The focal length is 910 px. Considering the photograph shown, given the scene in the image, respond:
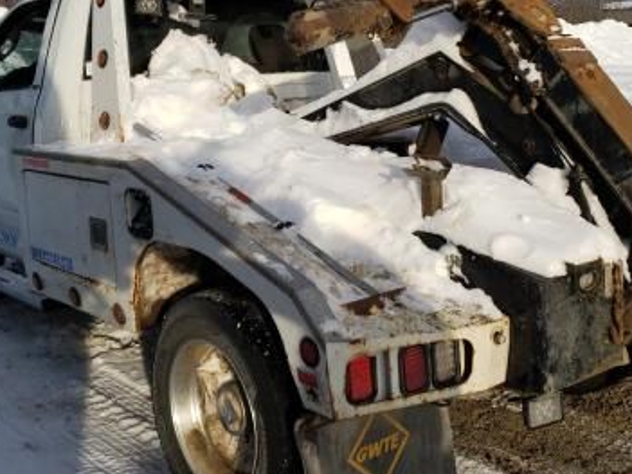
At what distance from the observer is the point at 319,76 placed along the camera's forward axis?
18.1ft

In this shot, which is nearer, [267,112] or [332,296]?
[332,296]

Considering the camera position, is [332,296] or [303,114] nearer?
[332,296]

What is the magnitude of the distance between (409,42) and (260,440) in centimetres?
176

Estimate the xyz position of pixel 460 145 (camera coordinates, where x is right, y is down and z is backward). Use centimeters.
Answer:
(66, -42, -420)

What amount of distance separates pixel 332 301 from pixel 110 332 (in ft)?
11.0

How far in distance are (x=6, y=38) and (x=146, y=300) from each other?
8.16 ft

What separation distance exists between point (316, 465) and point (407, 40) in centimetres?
183

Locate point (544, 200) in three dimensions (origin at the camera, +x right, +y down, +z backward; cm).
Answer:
(84, -13, -337)

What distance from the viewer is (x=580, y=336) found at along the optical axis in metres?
3.08

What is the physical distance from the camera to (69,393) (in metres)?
4.95

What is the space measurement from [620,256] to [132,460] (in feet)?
7.46

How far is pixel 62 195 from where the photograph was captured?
14.6 feet

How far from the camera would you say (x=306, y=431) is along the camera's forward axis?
3062 mm

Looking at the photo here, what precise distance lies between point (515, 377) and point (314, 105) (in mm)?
1744

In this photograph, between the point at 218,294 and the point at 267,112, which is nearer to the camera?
the point at 218,294

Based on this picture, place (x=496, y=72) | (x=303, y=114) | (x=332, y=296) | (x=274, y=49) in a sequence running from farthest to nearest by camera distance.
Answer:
(x=274, y=49), (x=303, y=114), (x=496, y=72), (x=332, y=296)

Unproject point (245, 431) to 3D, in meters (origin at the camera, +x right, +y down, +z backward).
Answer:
(-0.26, 0.72, -3.45)

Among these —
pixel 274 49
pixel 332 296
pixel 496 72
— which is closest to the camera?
pixel 332 296

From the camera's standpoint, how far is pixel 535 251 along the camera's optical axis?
120 inches

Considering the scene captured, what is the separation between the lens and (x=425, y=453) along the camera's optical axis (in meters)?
3.36

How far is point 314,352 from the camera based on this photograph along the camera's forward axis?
283 cm

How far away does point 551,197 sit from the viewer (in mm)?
3430
